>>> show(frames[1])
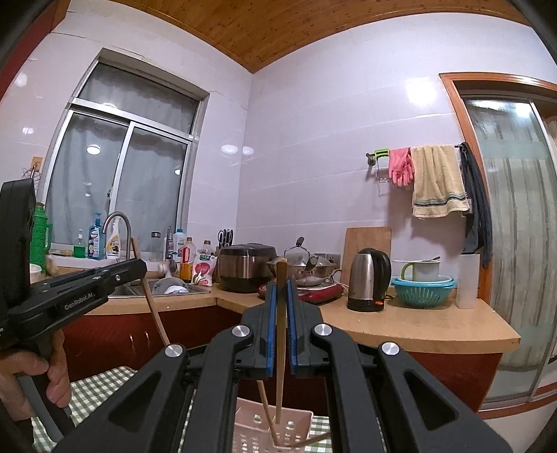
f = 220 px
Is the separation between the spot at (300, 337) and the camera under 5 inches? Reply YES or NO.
YES
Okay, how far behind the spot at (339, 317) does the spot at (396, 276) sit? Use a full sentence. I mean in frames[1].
Measured from the camera, the spot at (396, 276) sits behind the spot at (339, 317) by 11.1 inches.
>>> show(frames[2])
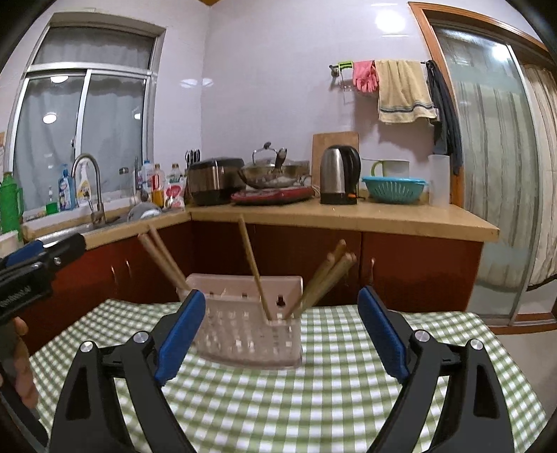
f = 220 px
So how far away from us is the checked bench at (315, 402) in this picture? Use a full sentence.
The image puts the checked bench at (315, 402) at a depth of 8.9 inches.
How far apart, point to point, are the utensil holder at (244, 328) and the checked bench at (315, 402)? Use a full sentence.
The estimated distance from the checked bench at (315, 402) to the utensil holder at (244, 328) is 6.0 inches.
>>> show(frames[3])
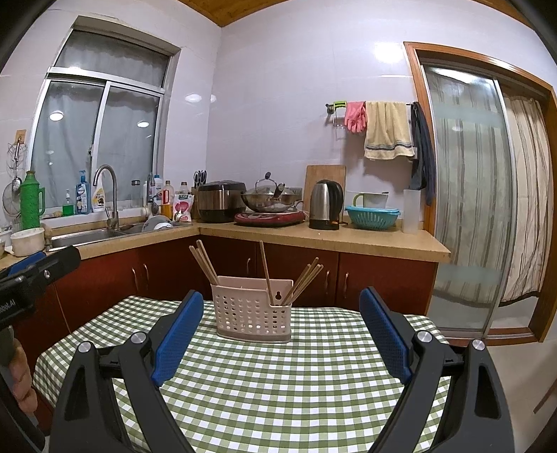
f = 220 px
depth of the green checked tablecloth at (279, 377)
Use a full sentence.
The estimated depth of the green checked tablecloth at (279, 377) from the camera is 13.7 inches.
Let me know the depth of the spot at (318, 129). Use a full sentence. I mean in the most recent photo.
The depth of the spot at (318, 129) is 51.3 inches.
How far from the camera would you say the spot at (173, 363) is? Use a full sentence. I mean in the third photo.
The camera is separated from the spot at (173, 363) by 2.8 inches.
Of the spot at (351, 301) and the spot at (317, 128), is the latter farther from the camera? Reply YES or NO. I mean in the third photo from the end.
YES
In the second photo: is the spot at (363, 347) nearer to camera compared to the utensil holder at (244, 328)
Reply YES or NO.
NO
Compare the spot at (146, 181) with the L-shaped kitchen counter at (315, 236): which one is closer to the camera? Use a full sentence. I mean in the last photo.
Between the spot at (146, 181) and the L-shaped kitchen counter at (315, 236), the lens is nearest to the L-shaped kitchen counter at (315, 236).
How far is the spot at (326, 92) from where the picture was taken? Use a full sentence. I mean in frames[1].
Measured from the camera, the spot at (326, 92) is 53.8 inches away.
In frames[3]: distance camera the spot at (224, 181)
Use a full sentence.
The camera sees the spot at (224, 181) at a depth of 50.1 inches.
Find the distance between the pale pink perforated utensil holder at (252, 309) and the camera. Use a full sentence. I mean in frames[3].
The pale pink perforated utensil holder at (252, 309) appears at a camera distance of 17.9 inches.
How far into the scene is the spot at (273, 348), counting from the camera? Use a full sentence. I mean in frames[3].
From where the picture was taken, the spot at (273, 348) is about 17.5 inches away.
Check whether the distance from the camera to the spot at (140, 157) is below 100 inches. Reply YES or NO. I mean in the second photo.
YES
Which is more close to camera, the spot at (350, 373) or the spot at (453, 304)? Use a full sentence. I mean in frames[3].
Looking at the spot at (350, 373) and the spot at (453, 304), what sits nearer the lens is the spot at (350, 373).
